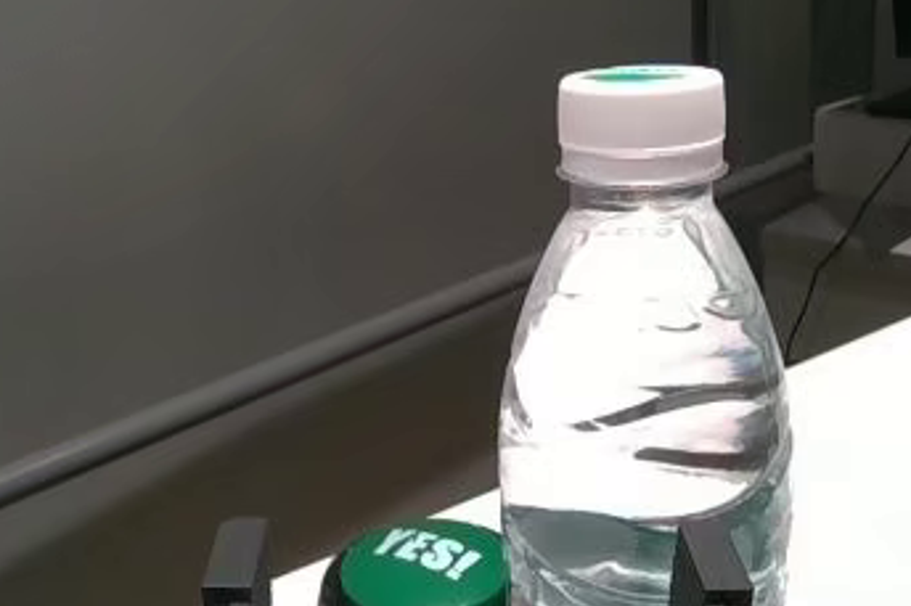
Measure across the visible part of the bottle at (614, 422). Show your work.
Actual span ≈ 5.6 cm
Endpoints: (501, 422), (787, 422)
Apparent span = 787 - 501 = 286 px
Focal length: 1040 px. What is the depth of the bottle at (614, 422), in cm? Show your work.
Depth = focal length × actual span / apparent span = 1040 × 5.6 / 286 = 20.4 cm
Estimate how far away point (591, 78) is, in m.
0.194
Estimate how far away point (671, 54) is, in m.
1.340
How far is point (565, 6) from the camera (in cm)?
118.4
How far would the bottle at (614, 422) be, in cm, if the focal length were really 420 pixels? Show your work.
Depth = focal length × actual span / apparent span = 420 × 5.6 / 286 = 8.2 cm
